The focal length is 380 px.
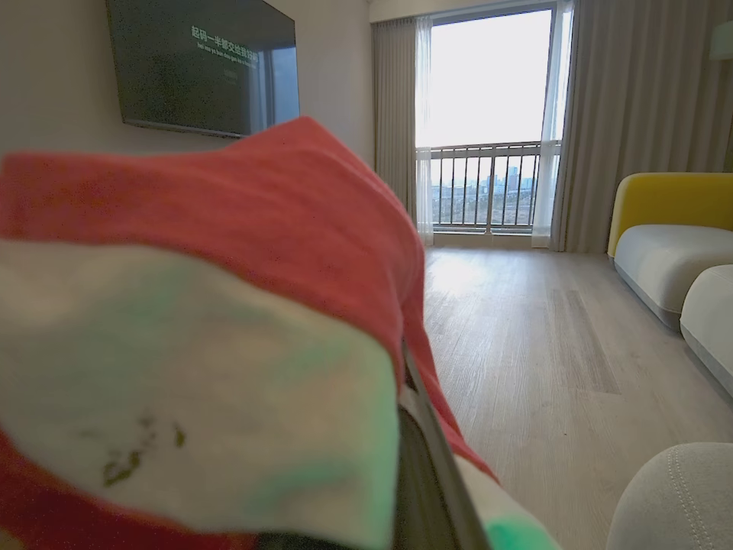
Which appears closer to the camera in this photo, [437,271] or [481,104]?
[437,271]

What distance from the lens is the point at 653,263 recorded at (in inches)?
65.84

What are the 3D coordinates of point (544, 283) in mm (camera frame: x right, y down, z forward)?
(1085, 51, 2294)

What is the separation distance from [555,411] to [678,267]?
0.895 m

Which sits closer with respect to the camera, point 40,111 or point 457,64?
point 40,111

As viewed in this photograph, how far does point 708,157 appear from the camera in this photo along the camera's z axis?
9.039ft

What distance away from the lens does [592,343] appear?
1.475 metres

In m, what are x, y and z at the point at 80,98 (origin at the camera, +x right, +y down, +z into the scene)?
(-0.998, -0.615, 1.303)

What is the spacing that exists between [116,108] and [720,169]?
3.841m

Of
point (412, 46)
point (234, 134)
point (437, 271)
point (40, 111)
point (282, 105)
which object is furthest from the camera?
point (412, 46)

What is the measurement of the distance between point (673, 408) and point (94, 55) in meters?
2.196

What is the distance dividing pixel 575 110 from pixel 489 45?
3.070 ft

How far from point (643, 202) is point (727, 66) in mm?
1411

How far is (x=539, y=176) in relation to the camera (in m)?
3.300

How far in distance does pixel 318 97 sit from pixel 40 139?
5.974ft

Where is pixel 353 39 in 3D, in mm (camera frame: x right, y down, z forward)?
(-103, -1946, 3110)

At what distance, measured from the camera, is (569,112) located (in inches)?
118.77

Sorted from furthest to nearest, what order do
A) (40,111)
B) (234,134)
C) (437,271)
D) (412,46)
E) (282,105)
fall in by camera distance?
(412,46) > (437,271) > (282,105) > (234,134) > (40,111)

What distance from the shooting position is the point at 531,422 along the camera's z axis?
1014 mm

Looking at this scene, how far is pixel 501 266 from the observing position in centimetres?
276.9

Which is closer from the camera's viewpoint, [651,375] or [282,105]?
[651,375]

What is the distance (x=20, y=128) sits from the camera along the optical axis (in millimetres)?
1151

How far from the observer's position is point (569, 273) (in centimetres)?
249.2
